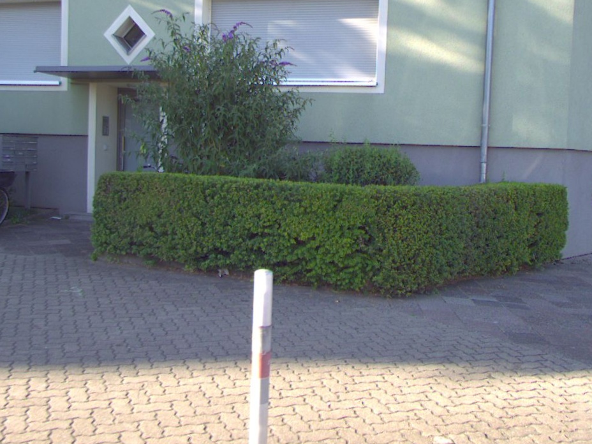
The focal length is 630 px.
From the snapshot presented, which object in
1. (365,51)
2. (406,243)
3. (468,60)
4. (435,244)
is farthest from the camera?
(365,51)

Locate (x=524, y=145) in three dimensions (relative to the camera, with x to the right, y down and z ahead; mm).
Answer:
(3372, -1103, 9537)

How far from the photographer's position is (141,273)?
22.2 ft

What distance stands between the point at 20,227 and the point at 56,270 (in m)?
3.20

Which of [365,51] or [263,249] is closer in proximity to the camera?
[263,249]

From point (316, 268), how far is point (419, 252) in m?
1.06

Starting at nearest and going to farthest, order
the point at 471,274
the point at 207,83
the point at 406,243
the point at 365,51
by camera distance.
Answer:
the point at 406,243, the point at 207,83, the point at 471,274, the point at 365,51

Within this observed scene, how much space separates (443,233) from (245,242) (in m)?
2.10

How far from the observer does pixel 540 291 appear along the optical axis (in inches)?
288

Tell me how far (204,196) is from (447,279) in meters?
3.02

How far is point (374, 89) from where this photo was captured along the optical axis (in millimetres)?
9817

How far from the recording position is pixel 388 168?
26.2 feet

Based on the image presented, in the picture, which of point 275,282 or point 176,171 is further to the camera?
point 176,171

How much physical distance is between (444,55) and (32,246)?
6439 millimetres

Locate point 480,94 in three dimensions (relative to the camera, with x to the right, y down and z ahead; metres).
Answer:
(2.74, -1.84, 9.52)

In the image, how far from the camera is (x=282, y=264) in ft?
22.1

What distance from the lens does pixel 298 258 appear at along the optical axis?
21.8ft

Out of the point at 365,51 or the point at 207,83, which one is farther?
the point at 365,51

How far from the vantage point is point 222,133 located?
7.98 metres

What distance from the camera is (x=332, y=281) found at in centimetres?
682

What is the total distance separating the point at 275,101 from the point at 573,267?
459 centimetres

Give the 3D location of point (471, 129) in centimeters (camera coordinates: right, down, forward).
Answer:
(262, -134, 961)

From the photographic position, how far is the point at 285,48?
854 centimetres
